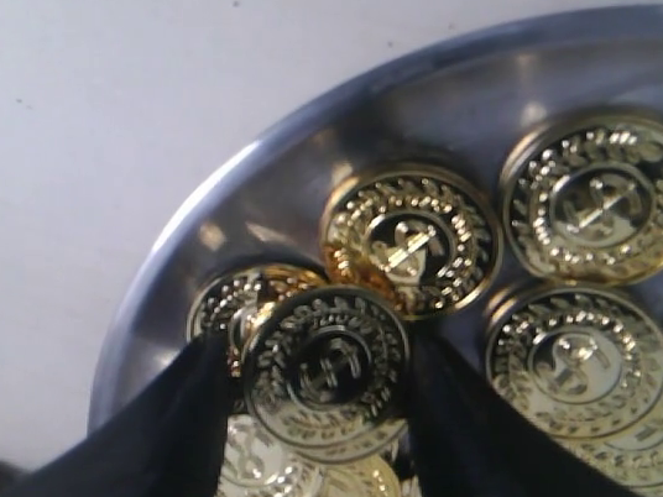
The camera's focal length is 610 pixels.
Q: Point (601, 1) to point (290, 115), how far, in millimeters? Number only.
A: 55
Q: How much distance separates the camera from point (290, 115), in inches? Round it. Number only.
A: 4
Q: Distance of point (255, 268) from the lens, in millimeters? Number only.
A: 115
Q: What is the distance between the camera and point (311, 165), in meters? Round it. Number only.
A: 0.11
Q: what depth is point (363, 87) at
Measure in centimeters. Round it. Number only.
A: 11
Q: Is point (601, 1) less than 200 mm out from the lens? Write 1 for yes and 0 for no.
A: 1
